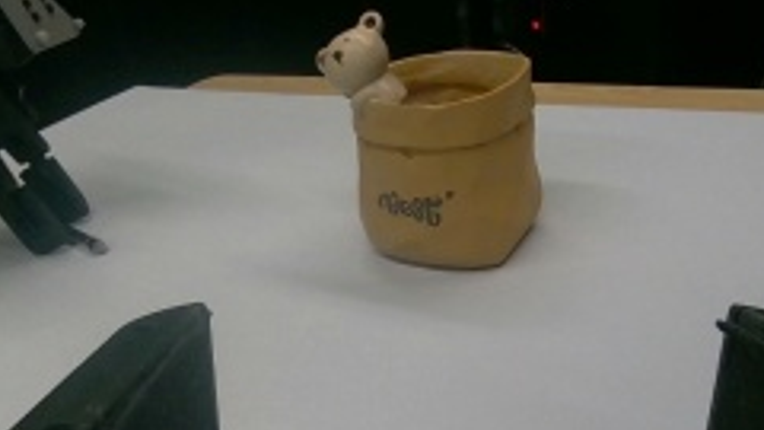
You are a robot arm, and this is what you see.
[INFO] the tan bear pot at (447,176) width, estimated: 7.3 cm
